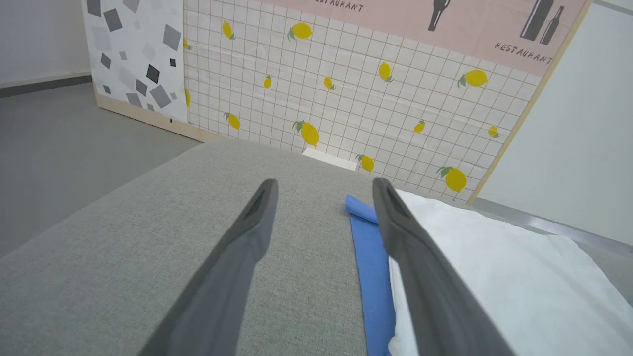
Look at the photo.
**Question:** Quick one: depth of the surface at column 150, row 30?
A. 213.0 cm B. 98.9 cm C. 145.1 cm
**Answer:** B. 98.9 cm

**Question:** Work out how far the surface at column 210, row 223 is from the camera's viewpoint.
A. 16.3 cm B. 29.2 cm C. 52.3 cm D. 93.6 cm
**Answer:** B. 29.2 cm

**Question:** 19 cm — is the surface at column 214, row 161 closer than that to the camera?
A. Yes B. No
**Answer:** B. No

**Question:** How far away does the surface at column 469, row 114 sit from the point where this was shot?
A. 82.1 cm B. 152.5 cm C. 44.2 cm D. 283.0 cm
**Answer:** A. 82.1 cm

